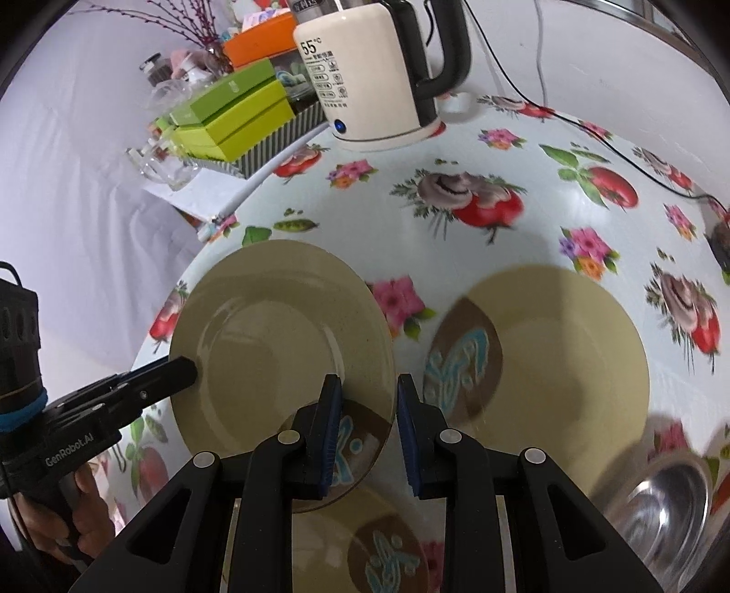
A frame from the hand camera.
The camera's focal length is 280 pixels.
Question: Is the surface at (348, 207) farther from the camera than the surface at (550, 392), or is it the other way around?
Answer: The surface at (348, 207).

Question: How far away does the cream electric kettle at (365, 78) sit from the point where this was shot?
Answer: 8.4 in.

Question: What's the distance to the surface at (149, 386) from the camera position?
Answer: 4.7 in.

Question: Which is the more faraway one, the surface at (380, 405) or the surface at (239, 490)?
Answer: The surface at (380, 405).

